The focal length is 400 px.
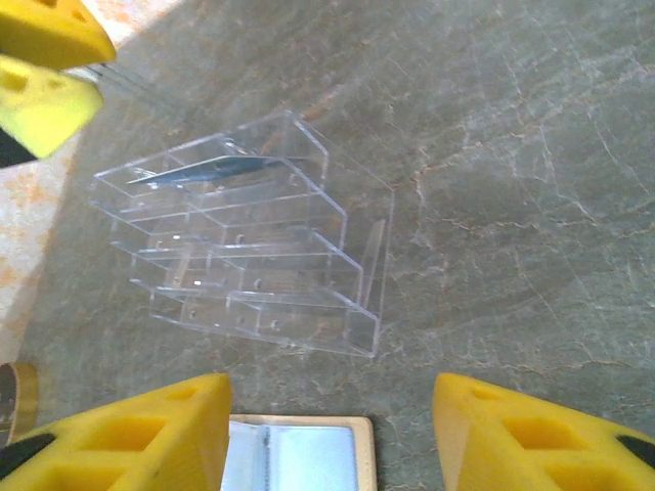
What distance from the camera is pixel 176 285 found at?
1.105 feet

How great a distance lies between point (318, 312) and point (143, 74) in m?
0.488

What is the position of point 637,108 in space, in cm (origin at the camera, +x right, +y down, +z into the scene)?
(14.0, -6.1, 18.2)

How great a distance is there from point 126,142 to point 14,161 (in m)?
0.393

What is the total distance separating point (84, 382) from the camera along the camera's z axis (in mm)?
424

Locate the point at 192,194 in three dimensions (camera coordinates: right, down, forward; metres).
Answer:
(-0.089, -0.031, 0.257)

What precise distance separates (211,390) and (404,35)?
278 mm

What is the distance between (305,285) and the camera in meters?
0.271

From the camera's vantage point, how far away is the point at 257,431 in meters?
0.253

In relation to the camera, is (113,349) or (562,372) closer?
(562,372)

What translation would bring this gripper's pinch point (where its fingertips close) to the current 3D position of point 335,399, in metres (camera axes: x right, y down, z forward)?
(0.002, 0.058, 0.143)

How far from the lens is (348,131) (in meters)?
0.289

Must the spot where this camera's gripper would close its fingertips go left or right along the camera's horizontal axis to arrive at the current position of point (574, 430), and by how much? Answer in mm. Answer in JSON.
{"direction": "right", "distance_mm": 40}

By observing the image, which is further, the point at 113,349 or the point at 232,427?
the point at 113,349

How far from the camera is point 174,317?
356 mm

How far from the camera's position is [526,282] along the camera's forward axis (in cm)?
19.1

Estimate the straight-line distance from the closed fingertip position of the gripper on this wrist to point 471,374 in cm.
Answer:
12.6

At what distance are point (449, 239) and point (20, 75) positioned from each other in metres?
0.208

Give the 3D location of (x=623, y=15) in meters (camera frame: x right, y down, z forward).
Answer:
(0.145, -0.112, 0.197)

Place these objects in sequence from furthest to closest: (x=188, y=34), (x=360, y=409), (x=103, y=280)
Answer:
(x=188, y=34), (x=103, y=280), (x=360, y=409)

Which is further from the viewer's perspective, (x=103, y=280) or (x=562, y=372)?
(x=103, y=280)

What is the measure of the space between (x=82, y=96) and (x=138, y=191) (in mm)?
135

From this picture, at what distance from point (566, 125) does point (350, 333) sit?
16.2cm

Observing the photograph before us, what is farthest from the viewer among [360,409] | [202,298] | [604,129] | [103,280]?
[103,280]

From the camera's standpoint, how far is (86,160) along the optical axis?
2.007 feet

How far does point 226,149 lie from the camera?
21.6 centimetres

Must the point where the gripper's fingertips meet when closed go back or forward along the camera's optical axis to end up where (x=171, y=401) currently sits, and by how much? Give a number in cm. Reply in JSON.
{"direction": "back", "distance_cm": 1.8}
